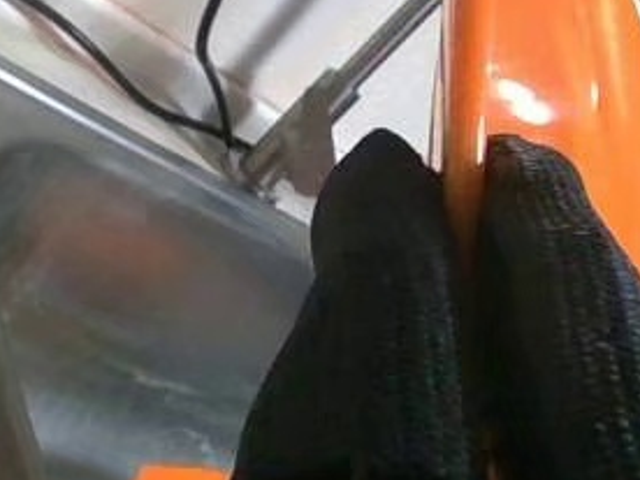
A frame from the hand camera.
Operator: what depth is the spot at (x=293, y=42) at
Robot: 614 millimetres
Operator: what depth is the spot at (x=541, y=288) at
Robot: 71 millimetres
Operator: what depth is the spot at (x=351, y=17) at
Robot: 621 millimetres
